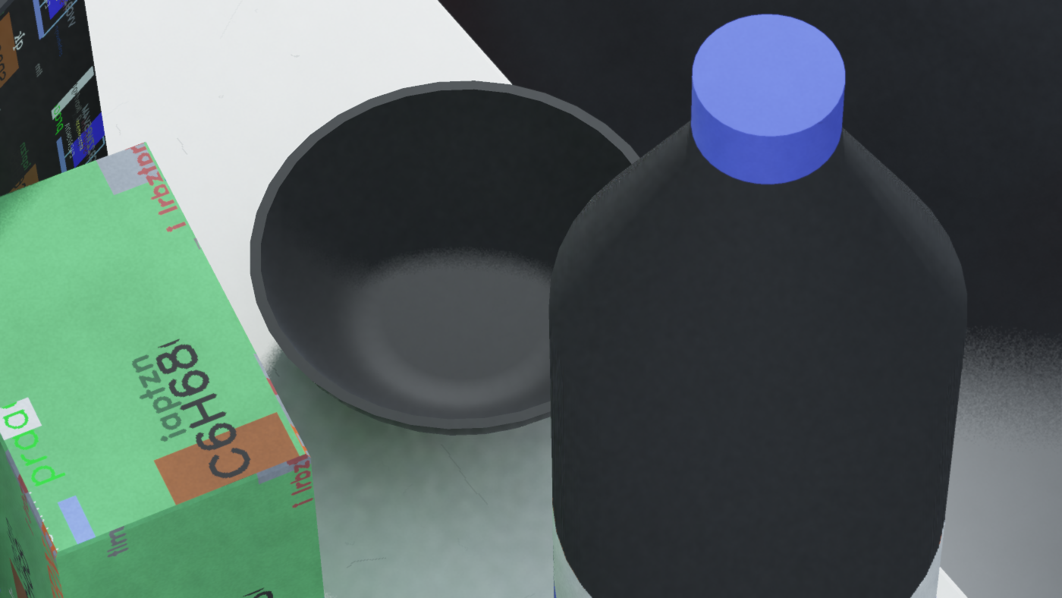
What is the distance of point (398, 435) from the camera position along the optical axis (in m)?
1.226

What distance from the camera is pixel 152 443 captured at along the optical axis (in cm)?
101.6

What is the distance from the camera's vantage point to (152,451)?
1015mm

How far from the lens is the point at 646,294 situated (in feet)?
3.067

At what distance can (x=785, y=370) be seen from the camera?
93.1 cm

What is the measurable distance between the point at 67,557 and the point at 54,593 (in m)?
0.028

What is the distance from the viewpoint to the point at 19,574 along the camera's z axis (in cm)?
108.0

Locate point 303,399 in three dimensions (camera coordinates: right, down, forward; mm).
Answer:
(-61, 27, 1233)

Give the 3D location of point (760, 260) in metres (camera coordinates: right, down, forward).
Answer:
(0.046, -0.008, 0.919)

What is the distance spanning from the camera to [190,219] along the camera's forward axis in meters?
1.267

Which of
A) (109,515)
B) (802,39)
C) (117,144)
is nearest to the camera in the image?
(802,39)

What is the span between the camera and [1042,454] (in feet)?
7.050

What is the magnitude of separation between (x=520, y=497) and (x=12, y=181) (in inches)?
7.41

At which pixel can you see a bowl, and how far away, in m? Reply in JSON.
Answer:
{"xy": [429, 250], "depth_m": 1.255}

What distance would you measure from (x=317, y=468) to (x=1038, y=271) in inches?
40.68

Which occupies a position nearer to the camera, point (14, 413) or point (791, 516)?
point (791, 516)

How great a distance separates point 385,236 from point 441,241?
0.61 inches

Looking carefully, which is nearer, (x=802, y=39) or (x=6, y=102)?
(x=802, y=39)
